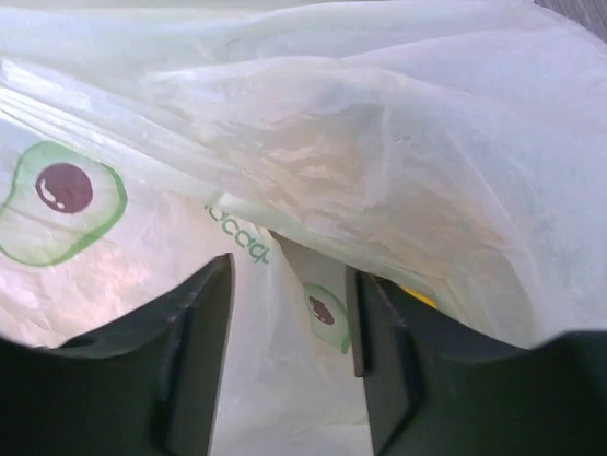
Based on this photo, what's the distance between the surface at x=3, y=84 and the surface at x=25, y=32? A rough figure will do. 4 cm
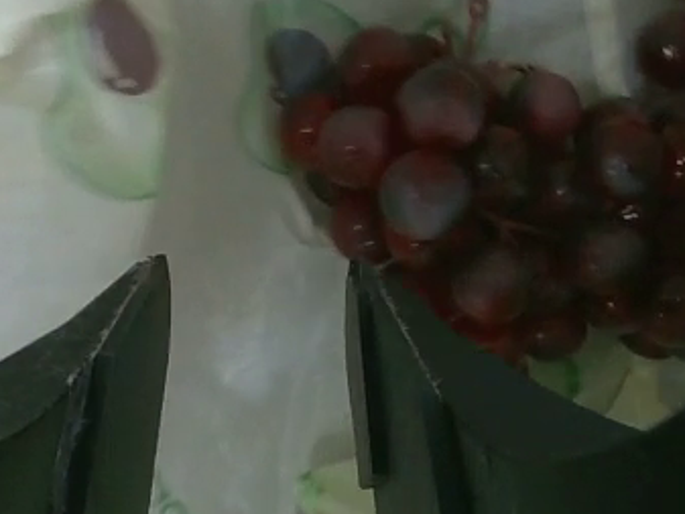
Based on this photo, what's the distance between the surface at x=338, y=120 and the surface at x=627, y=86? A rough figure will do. 9 cm
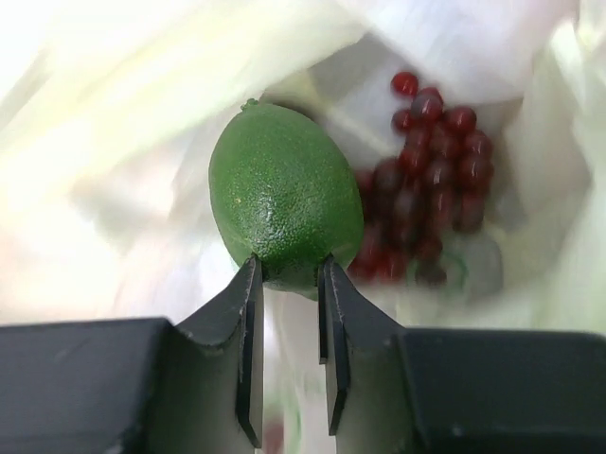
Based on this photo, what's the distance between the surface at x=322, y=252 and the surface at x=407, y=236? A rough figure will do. 9 cm
